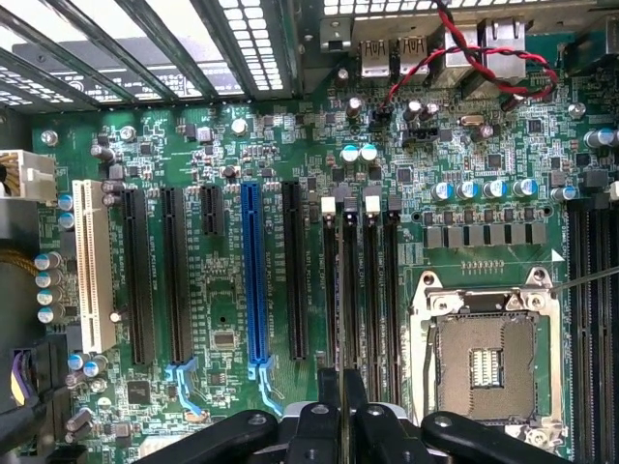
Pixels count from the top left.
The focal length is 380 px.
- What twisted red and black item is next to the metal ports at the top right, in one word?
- wire
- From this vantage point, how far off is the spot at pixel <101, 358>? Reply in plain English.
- Looking through the camera, the spot at pixel <101, 358> is about 7.9 inches away.
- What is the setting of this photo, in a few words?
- inside an open computer case
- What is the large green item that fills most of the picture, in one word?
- motherboard
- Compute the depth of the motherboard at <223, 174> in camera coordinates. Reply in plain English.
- In this image, the depth of the motherboard at <223, 174> is roughly 7.7 inches.
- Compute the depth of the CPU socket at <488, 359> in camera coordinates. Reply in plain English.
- The range from the camera to the CPU socket at <488, 359> is 7.7 inches.
